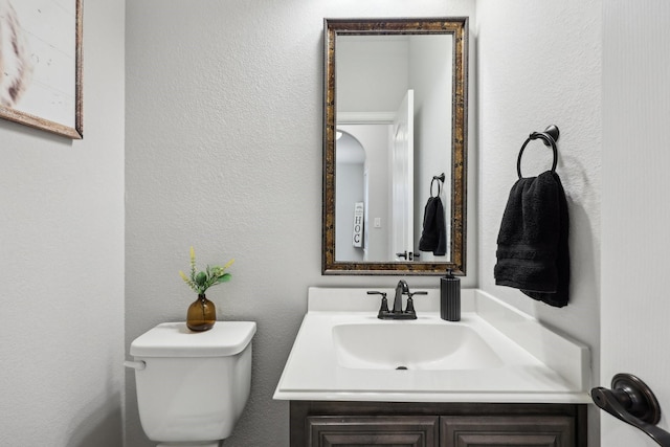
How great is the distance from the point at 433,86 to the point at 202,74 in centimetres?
96

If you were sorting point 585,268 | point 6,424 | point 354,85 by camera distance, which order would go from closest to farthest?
point 585,268, point 6,424, point 354,85

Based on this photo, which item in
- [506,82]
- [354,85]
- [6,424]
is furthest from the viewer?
[354,85]

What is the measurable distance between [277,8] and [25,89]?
96 centimetres

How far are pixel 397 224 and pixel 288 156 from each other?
20.9 inches

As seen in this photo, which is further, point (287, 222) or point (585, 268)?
point (287, 222)

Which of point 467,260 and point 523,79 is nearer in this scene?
point 523,79

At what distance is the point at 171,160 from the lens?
162 centimetres

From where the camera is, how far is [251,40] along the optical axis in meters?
1.60

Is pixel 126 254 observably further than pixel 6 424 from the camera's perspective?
Yes

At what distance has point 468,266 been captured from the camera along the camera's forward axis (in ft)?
5.23

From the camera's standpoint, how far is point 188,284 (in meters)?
1.53

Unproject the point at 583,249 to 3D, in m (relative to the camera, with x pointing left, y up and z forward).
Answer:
(-0.57, -0.06, 0.89)

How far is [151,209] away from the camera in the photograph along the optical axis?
162 centimetres

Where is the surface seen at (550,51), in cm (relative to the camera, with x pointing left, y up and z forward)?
(-57, 45, 102)

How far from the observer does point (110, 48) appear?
60.2 inches

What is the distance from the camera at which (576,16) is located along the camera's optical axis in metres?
0.90

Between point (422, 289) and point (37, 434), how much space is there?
54.1 inches

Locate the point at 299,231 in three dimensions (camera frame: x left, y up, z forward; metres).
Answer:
(0.15, -0.03, 1.61)

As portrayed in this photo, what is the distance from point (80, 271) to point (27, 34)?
75 cm

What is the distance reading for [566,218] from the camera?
94cm

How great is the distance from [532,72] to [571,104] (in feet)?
0.79

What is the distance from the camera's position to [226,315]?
1624 mm
